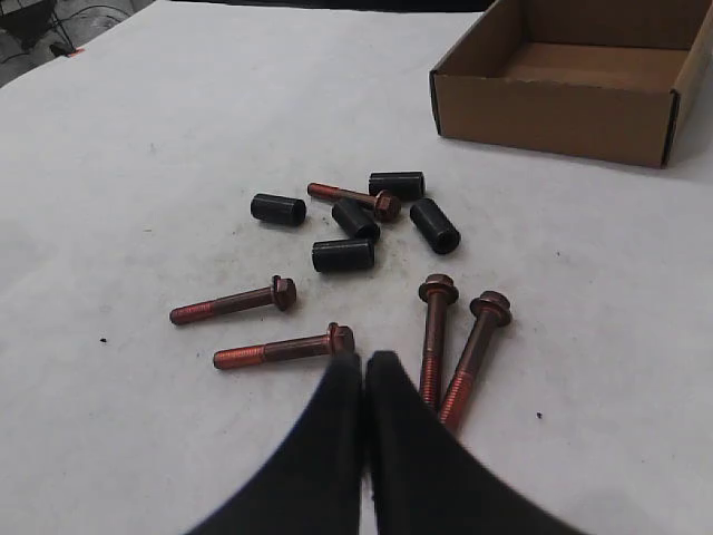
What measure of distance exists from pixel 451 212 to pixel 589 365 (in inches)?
4.82

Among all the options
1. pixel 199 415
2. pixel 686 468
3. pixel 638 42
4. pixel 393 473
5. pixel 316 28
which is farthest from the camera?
pixel 316 28

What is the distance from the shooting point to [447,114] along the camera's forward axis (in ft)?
1.22

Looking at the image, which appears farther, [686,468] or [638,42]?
[638,42]

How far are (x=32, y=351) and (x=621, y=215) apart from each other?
13.16 inches

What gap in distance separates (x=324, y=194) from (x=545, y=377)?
179 millimetres

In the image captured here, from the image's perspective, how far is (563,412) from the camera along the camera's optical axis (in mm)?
227

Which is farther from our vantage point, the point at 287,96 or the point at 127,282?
the point at 287,96

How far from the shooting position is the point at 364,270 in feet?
1.00

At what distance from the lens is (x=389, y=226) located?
329mm

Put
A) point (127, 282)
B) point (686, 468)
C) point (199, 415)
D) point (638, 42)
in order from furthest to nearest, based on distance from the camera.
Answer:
1. point (638, 42)
2. point (127, 282)
3. point (199, 415)
4. point (686, 468)

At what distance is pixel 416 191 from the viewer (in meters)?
0.34

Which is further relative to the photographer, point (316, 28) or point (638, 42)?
point (316, 28)

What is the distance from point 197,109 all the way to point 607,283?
0.37 m

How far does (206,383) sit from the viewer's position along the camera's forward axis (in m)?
0.27

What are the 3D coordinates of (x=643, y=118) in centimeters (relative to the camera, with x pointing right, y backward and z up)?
(16.0, -31.3, 7.1)

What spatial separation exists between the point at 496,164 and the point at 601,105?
0.224 feet

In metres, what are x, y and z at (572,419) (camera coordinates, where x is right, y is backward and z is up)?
(0.086, -0.224, -0.071)

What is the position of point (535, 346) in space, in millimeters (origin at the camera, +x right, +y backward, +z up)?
(80, -252, -47)

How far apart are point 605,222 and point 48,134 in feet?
1.58

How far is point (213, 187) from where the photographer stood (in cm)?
39.3

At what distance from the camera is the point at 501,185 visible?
1.104ft

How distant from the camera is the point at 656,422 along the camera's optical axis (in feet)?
0.71
